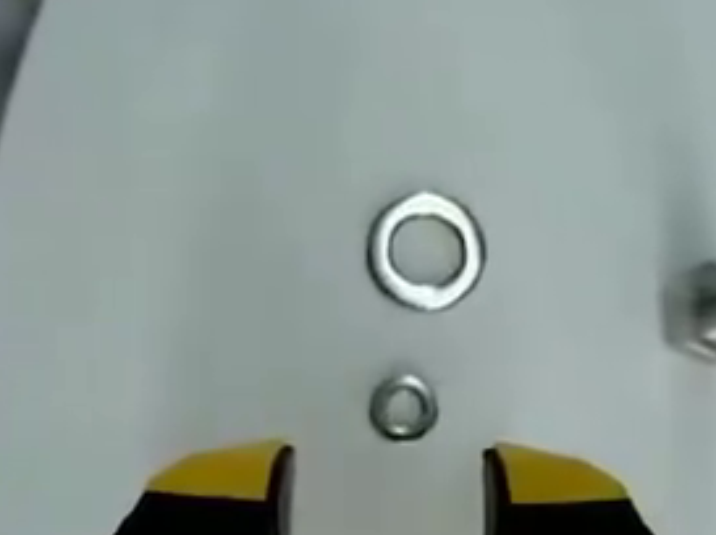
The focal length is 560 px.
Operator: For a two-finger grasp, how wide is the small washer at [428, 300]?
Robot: 3.4 cm
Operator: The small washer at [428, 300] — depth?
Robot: 15.8 cm
